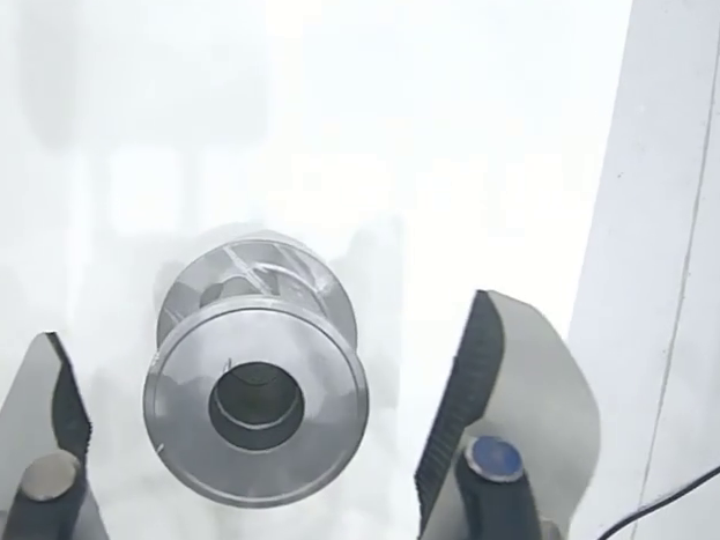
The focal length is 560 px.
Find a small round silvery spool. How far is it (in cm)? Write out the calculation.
Pixel: (253, 389)
Edge pixels: (143, 391), (356, 354)
Size in the image = √((356 − 143)² + (391 − 354)²) = 216 px
Actual size ≈ 4.2 cm
Depth = focal length × actual size ÷ size in the image = 560 × 4.2 ÷ 216 = 10.9 cm
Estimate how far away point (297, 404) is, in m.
0.11
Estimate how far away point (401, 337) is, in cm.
17.5
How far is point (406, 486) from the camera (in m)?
0.19
